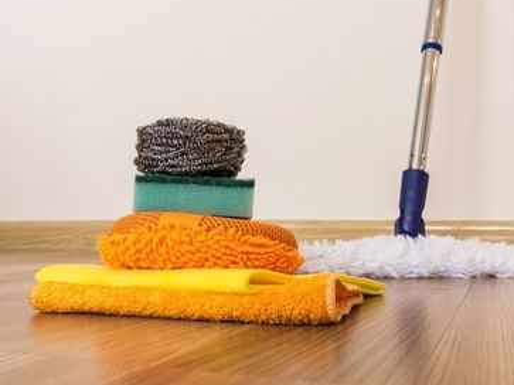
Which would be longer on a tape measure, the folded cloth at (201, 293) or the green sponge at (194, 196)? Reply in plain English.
Comparing the folded cloth at (201, 293) and the green sponge at (194, 196), the one that measures more along its longest axis is the folded cloth.
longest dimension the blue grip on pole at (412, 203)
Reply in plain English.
The real-world length of the blue grip on pole at (412, 203) comes to approximately 83 millimetres.
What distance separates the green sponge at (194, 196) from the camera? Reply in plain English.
The range from the camera to the green sponge at (194, 196) is 892 millimetres.
